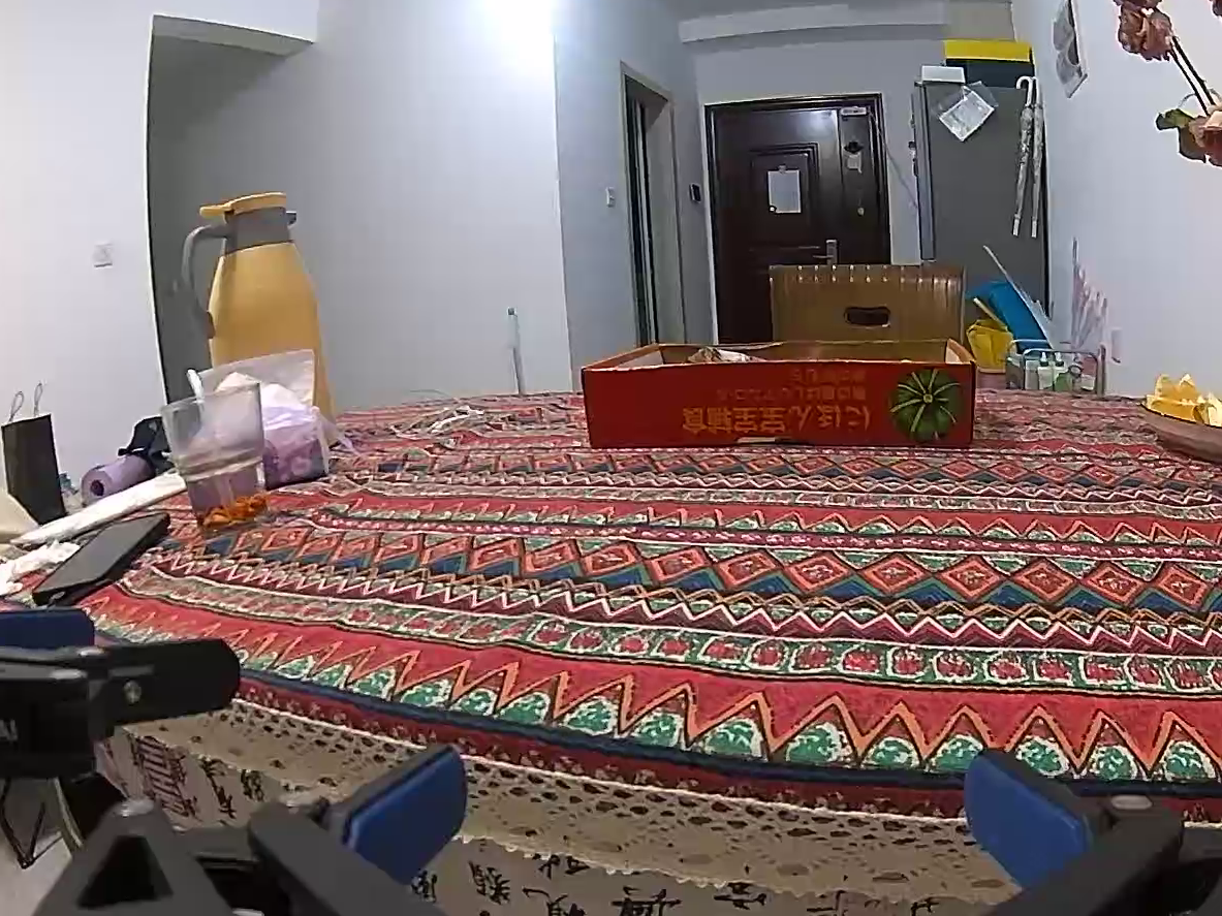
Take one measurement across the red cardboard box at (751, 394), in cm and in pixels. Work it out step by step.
Actual size ≈ 31.7 cm
Edge pixels: (585, 395), (973, 393)
Size in pixels = √((973 - 585)² + (395 - 393)²) = 388 px
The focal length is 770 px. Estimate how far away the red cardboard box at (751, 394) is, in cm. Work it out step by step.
Distance = focal length · actual size / size in pixels = 770 · 31.7 / 388 = 62.9 cm
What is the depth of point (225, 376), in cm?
63.2
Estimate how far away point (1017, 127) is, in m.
2.66
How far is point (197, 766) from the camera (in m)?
0.27
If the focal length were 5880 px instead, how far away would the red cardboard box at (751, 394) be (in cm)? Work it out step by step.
Distance = focal length · actual size / size in pixels = 5880 · 31.7 / 388 = 480.4 cm
